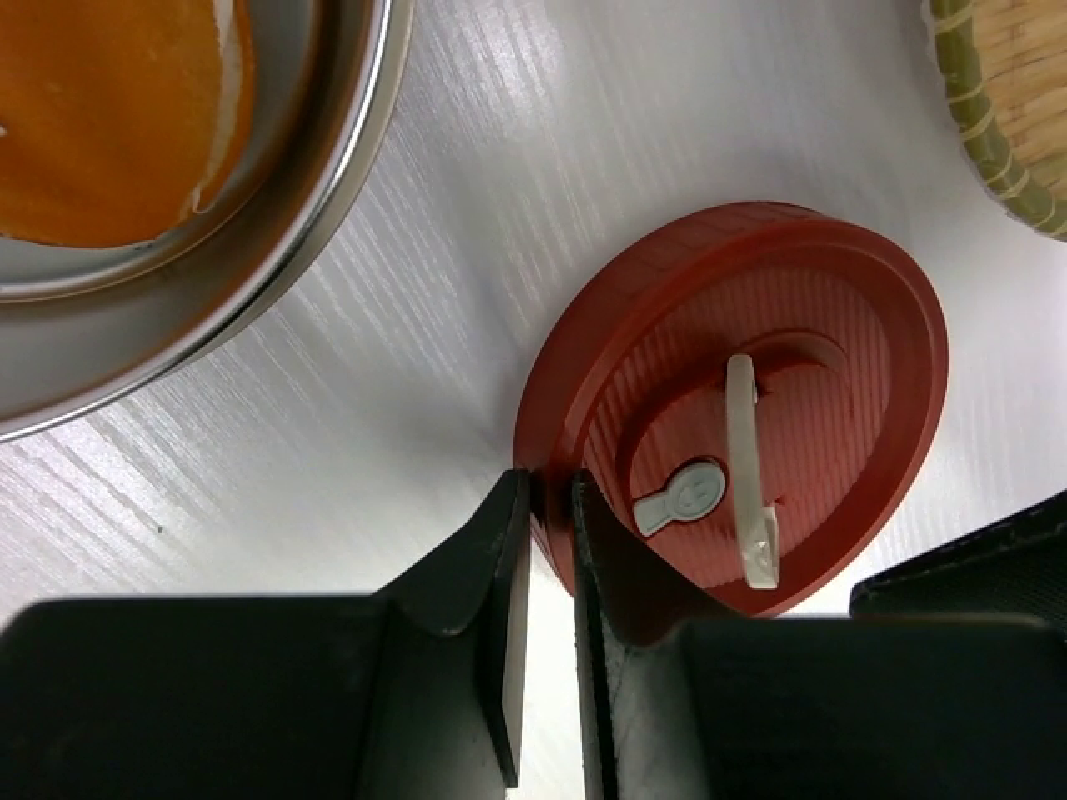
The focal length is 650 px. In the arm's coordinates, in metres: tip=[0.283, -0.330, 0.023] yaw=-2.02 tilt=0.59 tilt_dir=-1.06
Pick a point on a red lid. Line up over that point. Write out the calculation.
Red lid: pixel (797, 290)
Where the gripper would land: (546, 484)
Offset right in the picture ≈ 0.060 m
Offset up in the picture ≈ 0.041 m
Picture right, in the arm's axes = (cos(yaw), sin(yaw)) = (cos(-2.02), sin(-2.02)) = (-0.434, -0.901)
Picture up, in the arm's axes = (-sin(yaw), cos(yaw)) = (0.901, -0.434)
Move = offset right × picture right + offset up × picture up = 0.060 × (-0.434, -0.901) + 0.041 × (0.901, -0.434) = (0.011, -0.072) m
New position = tip + move = (0.283, -0.330) + (0.011, -0.072) = (0.294, -0.402) m
Distance to move = √(0.011² + (-0.072)²) = 0.073 m
Lined up to begin with (within 0.02 m)? 0.073 ≥ 0.02, so no
